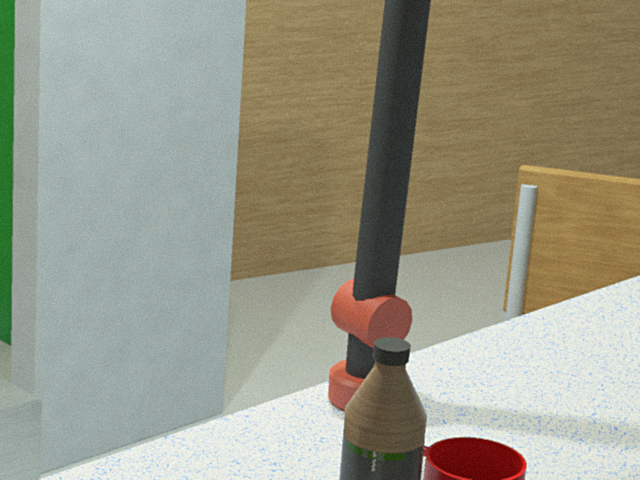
Need depth of the bottle located at (x=384, y=420) from the camera.
a. 67 cm
b. 243 cm
c. 127 cm
d. 35 cm
c
Depth of the surface at (x=127, y=87) from the viewer?
a. 577 cm
b. 177 cm
c. 320 cm
d. 1042 cm
c
Range to the surface at (x=489, y=459)?
a. 65 cm
b. 142 cm
b
The surface at (x=351, y=248) closer than the surface at (x=27, y=387)?
a. Yes
b. No
b
Estimate the camera's range to the surface at (x=370, y=472).
a. 38 cm
b. 70 cm
c. 128 cm
d. 20 cm
c
Is the surface at (x=23, y=325) set back farther from the camera than the surface at (x=428, y=448)?
a. No
b. Yes
b
